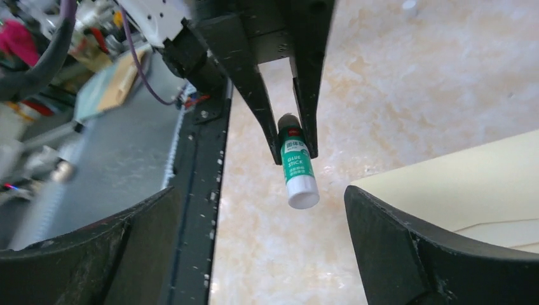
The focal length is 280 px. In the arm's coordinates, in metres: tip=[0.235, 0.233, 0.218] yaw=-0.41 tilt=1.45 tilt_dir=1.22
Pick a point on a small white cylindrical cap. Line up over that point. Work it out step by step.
Small white cylindrical cap: pixel (304, 196)
Going straight down, the gripper lands at: (343, 263)
Gap right in the picture ≈ 0.017 m, ignoring height (the point only appears left of the landing spot because of the viewpoint)
Gap up in the picture ≈ 0.004 m
Picture right, in the arm's axes = (cos(yaw), sin(yaw)) = (cos(-0.41), sin(-0.41)) = (0.917, -0.399)
Picture up, in the arm's axes = (-sin(yaw), cos(yaw)) = (0.399, 0.917)
Move = gap right × picture right + gap up × picture up = 0.017 × (0.917, -0.399) + 0.004 × (0.399, 0.917) = (0.017, -0.003) m
Target = tip + move = (0.235, 0.233) + (0.017, -0.003) = (0.252, 0.230) m
Distance to move = √(0.017² + (-0.003)²) = 0.017 m
Lined up to begin with (within 0.02 m)? 0.017 < 0.02, so yes
